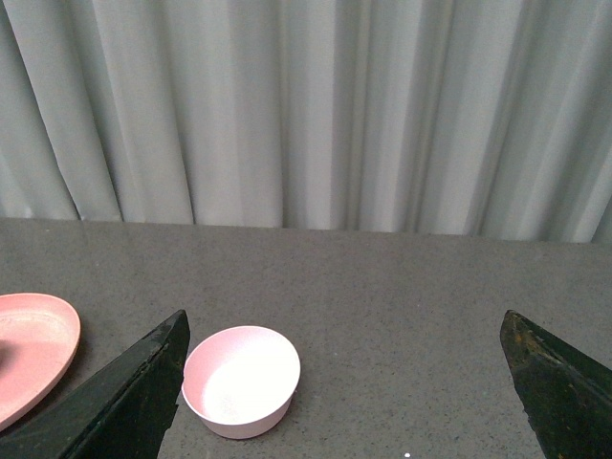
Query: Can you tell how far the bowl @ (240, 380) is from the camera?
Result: Approx. 43.7 centimeters.
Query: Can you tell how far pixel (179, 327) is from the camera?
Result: Approx. 9.3 centimeters.
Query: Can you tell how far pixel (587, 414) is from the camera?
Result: Approx. 7.2 centimeters.
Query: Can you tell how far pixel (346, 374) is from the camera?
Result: Approx. 44.5 centimeters.
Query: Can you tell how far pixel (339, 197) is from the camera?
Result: Approx. 72.6 centimeters.
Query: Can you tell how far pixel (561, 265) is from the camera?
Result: Approx. 64.5 centimeters.
